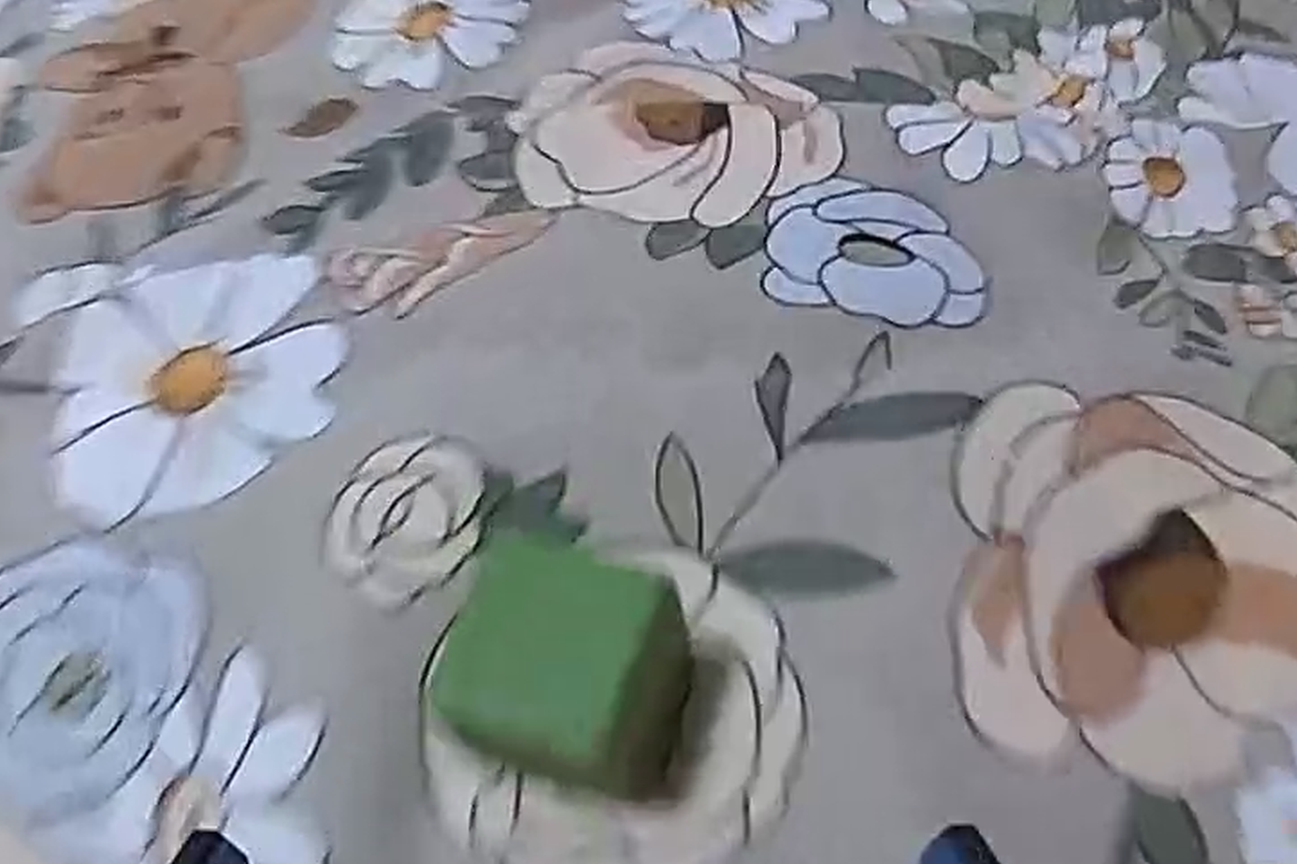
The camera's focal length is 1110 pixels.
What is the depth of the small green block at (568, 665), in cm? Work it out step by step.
Real size ≈ 3.7 cm
Edge pixels: (454, 625), (683, 705)
Size in the image = √((683 − 454)² + (705 − 625)²) = 243 px
Distance from the camera = focal length × real size ÷ size in the image = 1110 × 3.7 ÷ 243 = 16.9 cm
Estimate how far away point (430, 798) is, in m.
0.177
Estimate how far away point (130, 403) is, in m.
0.238
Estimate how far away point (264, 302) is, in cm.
24.9
